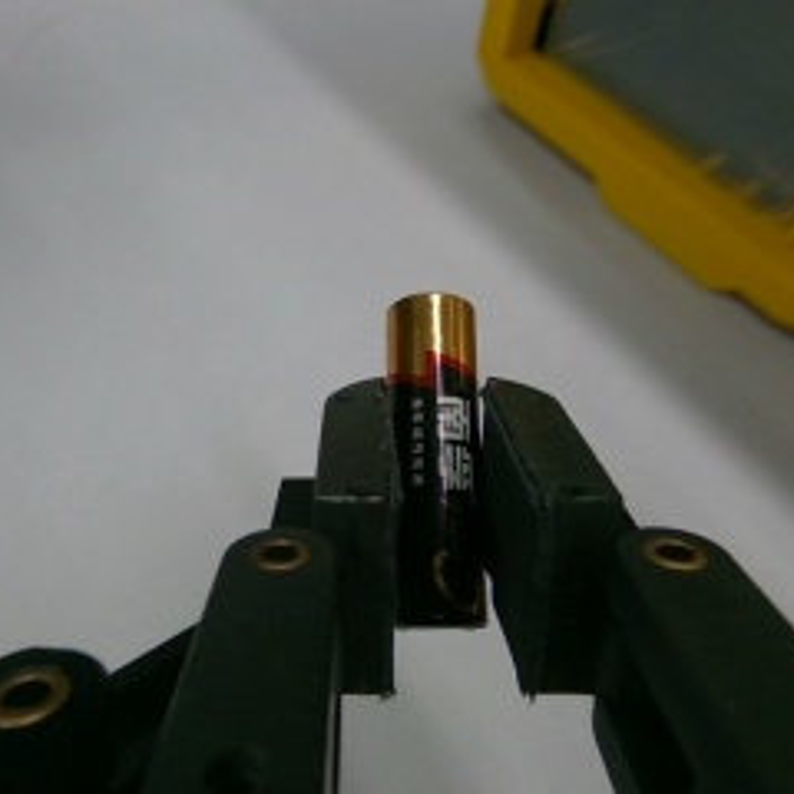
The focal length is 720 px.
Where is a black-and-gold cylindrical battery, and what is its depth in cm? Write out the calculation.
Location: (431, 388)
Edges: (429, 295), (441, 622)
Size in pixels = sqrt((441 - 429)^2 + (622 - 295)^2) = 327 px
Physical size ≈ 4.0 cm
Depth = focal length * physical size / size in pixels = 720 * 4.0 / 327 = 8.8 cm
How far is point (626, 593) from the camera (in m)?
0.066
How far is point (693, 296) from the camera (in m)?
0.234
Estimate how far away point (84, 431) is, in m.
0.190
